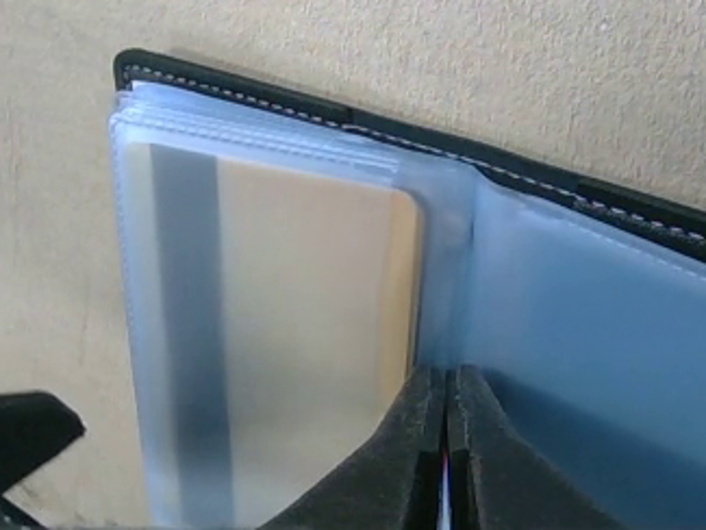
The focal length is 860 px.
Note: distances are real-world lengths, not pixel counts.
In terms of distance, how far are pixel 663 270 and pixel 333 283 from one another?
5.7cm

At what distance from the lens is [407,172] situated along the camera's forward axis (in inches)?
5.32

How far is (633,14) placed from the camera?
113 mm

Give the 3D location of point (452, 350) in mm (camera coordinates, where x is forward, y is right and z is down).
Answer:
(145, 17, 15)

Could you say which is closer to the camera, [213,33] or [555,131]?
[555,131]

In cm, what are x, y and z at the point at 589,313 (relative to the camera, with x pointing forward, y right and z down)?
(12.2, 3.5, 0.7)

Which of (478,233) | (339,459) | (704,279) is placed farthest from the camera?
(339,459)

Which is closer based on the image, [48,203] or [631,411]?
[631,411]

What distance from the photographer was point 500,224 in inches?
5.16

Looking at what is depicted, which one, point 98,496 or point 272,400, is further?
point 98,496

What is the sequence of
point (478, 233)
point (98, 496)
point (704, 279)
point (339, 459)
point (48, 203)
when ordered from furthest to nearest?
point (98, 496) → point (48, 203) → point (339, 459) → point (478, 233) → point (704, 279)

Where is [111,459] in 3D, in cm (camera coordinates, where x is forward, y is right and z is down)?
(25.1, -6.8, 5.6)

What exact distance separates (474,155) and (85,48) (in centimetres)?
10.5

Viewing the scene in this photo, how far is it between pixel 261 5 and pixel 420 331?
0.215 feet

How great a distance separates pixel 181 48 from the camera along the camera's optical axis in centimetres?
17.7

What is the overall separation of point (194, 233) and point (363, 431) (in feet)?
0.153

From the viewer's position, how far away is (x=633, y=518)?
127mm

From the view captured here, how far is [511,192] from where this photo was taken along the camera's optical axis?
0.424 ft

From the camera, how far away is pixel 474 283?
13.8 cm

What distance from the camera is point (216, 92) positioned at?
16.1cm

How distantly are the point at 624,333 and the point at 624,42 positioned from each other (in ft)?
0.134

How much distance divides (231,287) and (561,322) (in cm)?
6.0

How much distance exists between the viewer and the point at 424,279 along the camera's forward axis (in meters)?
0.141
